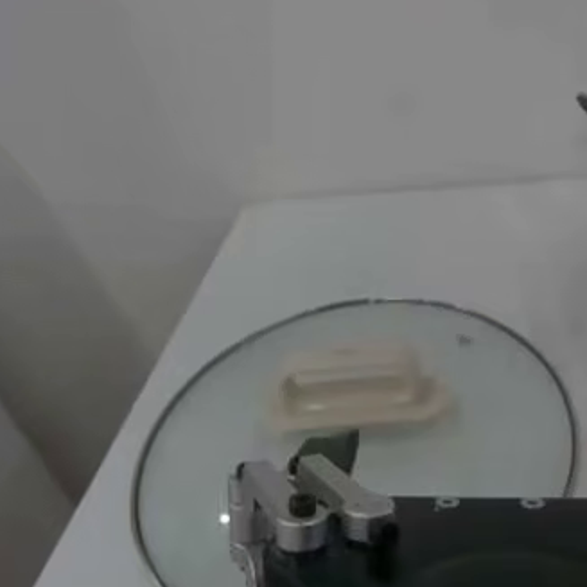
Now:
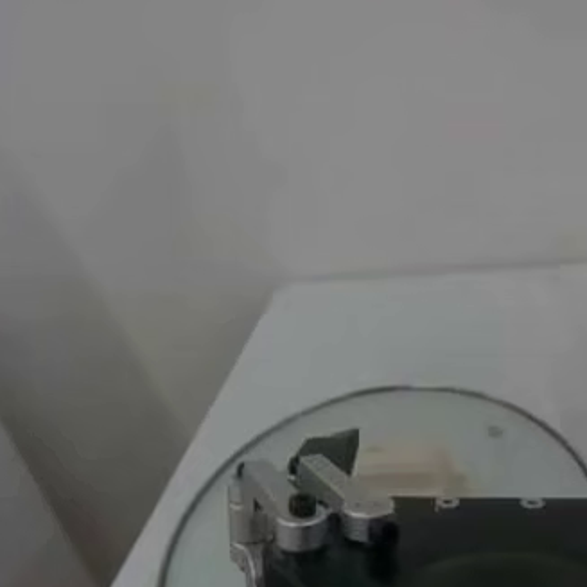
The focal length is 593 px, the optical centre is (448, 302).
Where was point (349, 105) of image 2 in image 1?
[309, 9]
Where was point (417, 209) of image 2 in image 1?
[384, 123]
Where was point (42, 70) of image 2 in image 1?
out of view
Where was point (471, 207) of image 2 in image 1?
[439, 121]
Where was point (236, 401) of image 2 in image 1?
[202, 318]
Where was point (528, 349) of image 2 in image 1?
[498, 263]
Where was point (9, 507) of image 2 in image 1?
out of view
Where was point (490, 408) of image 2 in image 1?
[460, 319]
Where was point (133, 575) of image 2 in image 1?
[105, 483]
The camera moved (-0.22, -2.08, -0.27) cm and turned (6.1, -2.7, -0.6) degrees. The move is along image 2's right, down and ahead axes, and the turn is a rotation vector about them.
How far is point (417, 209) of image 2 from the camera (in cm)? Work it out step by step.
In image 1: (384, 123)
Lens distortion: small
Without the rotation = (384, 123) rotated by (-6.1, 2.7, 0.6) degrees = (415, 190)
Parallax in y = 190 - 209 = -19 px
Pixels from centre = 190 - 302 = -112 px
Depth = (focal length · move down - pixels from centre · move ahead) / parallax = (593 · (-2.08) - (-112) · (-0.27)) / (-19) = (-1233.44 - 30.24) / (-19) = -1263.68 / (-19) = 66.5 cm
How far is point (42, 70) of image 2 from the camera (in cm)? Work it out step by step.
In image 1: out of view, so can't triangulate
Depth by eye ≈ 58.0 cm
